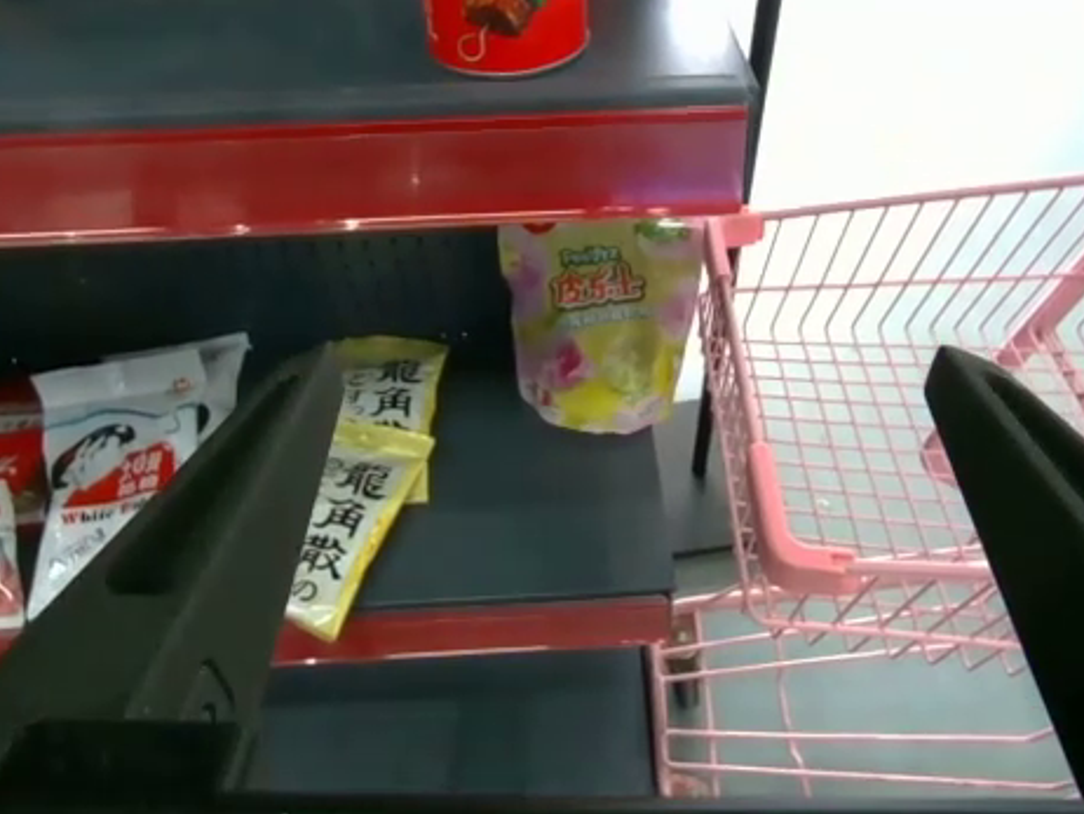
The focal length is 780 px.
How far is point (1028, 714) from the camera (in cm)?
100.2
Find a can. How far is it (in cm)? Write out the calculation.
Pixel: (510, 29)
Opposite edges: (428, 25), (587, 25)
Span in the image = 587 - 428 = 159 px
Actual span ≈ 6.0 cm
Distance = focal length × actual span / span in the image = 780 × 6.0 / 159 = 29.4 cm
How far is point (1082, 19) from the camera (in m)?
2.622
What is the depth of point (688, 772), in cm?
91.7
